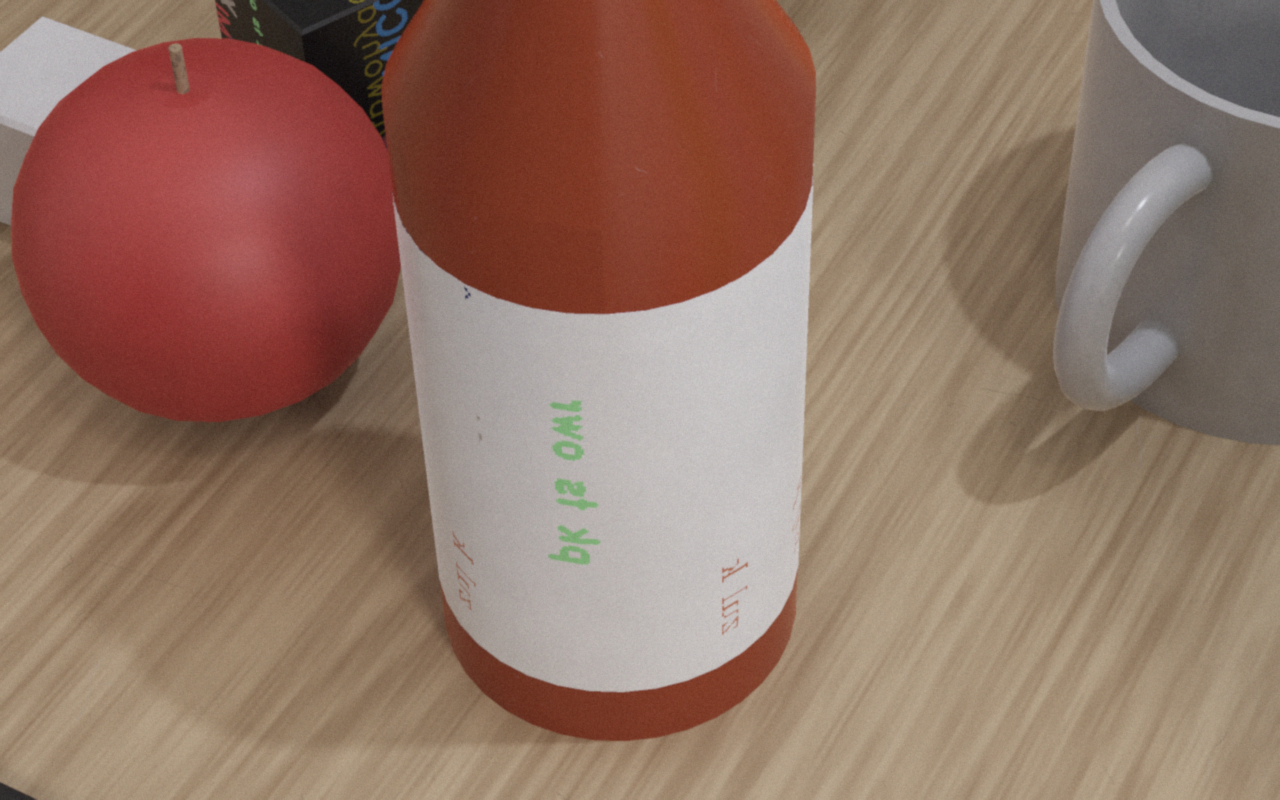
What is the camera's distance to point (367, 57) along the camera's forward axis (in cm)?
54.8

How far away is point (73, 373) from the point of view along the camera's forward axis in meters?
0.527

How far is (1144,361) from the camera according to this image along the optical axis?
19.26 inches

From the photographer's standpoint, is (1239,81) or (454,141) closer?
(454,141)

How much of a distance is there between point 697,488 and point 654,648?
40mm

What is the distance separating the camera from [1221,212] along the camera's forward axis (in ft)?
1.533

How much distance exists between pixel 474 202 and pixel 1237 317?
182 mm

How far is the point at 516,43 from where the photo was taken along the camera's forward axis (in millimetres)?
361

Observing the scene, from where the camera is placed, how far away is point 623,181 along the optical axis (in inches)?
14.32

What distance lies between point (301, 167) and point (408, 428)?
67 mm

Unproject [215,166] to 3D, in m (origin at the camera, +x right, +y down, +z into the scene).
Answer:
(-0.080, -0.044, 0.467)

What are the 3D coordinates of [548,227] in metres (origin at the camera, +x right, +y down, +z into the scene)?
(-0.014, -0.026, 0.367)

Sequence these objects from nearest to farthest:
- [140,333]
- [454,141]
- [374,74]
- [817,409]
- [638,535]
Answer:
[454,141], [638,535], [140,333], [817,409], [374,74]

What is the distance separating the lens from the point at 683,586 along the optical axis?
1.404 feet

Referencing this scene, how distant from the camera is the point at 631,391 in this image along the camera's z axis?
39.1cm

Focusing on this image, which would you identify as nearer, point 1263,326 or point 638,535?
point 638,535

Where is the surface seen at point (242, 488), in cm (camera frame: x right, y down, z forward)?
(-8.1, 1.8, 50.3)

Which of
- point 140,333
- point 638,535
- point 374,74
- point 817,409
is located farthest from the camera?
point 374,74

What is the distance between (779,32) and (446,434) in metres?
0.091

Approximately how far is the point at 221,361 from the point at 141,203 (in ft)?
0.112

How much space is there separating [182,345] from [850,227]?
160 millimetres

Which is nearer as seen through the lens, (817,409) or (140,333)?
(140,333)

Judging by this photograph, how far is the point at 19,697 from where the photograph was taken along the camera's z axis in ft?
1.531
